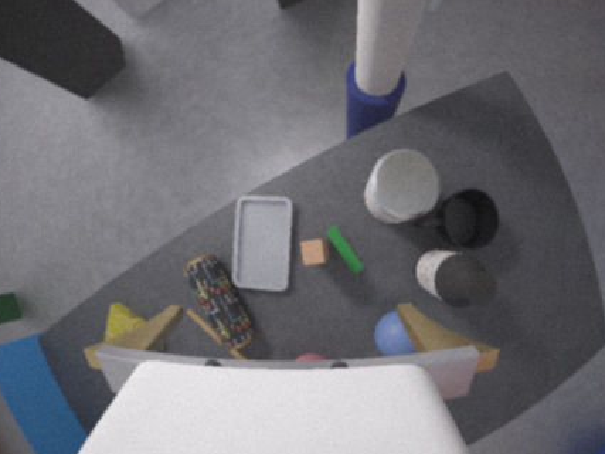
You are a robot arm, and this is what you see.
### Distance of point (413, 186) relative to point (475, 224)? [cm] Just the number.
16

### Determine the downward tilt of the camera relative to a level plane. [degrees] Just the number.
82

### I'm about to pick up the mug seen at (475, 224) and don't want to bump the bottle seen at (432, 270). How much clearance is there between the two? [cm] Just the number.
1

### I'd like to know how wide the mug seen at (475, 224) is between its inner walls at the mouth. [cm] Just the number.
7

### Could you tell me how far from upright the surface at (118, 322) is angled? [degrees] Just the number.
89

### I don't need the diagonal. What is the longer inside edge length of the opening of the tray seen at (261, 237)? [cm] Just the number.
12

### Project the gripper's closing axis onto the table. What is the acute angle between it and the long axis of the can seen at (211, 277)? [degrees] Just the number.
62

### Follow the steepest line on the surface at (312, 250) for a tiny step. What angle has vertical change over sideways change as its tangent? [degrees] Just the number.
0

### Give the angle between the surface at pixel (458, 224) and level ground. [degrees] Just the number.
0

